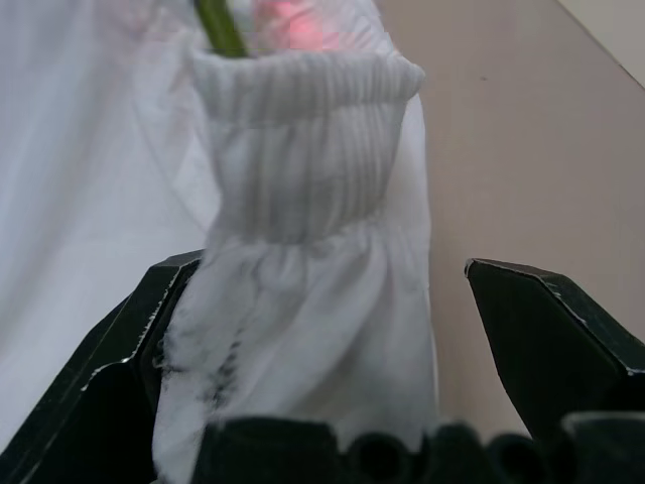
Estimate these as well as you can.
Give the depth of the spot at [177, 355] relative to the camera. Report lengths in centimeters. approx. 6.2 centimeters
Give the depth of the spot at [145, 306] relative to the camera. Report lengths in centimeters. approx. 6.4 centimeters
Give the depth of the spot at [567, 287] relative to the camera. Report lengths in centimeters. approx. 7.0 centimeters
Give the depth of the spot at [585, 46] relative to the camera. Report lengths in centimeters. approx. 24.5 centimeters
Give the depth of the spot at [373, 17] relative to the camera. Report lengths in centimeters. approx. 11.0 centimeters
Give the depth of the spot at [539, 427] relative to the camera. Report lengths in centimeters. approx. 7.1 centimeters
